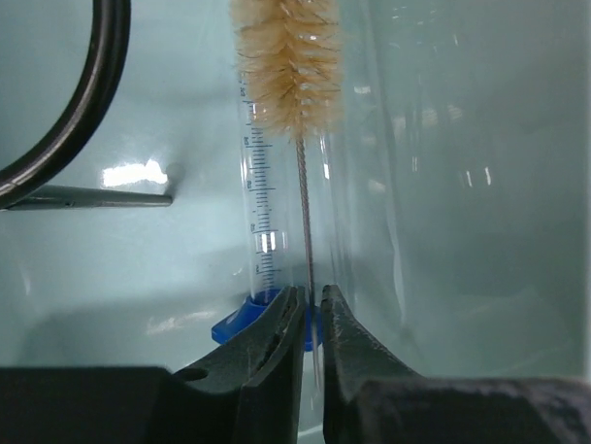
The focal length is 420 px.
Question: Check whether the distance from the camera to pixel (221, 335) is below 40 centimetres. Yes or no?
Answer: Yes.

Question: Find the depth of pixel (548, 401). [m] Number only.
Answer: 0.030

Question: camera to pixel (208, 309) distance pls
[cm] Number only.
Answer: 22.0

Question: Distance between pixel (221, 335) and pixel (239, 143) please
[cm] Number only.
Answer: 8.9

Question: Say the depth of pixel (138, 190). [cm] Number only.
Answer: 20.2

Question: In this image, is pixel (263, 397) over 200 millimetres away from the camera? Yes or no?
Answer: No.

